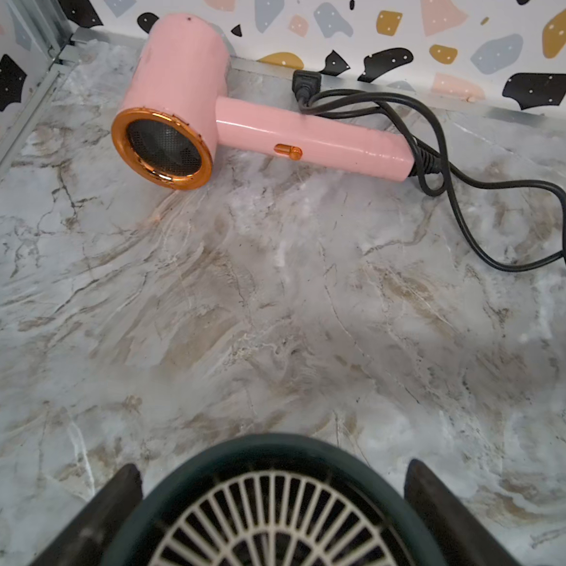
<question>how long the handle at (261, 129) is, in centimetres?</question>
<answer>15.9 centimetres</answer>
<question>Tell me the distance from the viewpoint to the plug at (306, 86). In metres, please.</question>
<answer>0.301 metres</answer>
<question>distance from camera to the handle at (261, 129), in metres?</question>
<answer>0.258 metres</answer>
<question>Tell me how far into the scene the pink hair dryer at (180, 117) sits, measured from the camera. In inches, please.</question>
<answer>8.8 inches</answer>
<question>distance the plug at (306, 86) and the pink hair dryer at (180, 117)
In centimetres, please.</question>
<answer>13.8 centimetres</answer>
